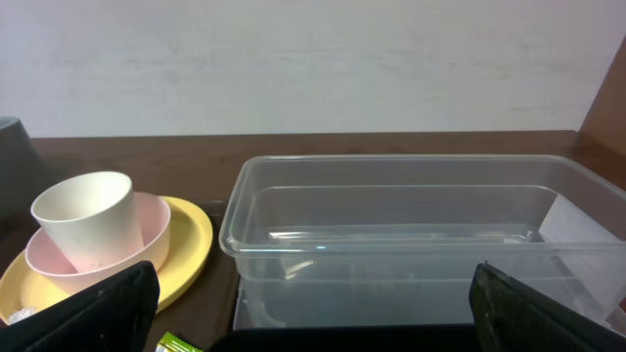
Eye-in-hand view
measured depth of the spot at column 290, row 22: 513 mm
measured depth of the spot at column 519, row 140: 583 mm
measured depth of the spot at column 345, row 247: 204 mm
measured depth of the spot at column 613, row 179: 469 mm
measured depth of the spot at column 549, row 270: 217 mm
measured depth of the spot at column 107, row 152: 551 mm
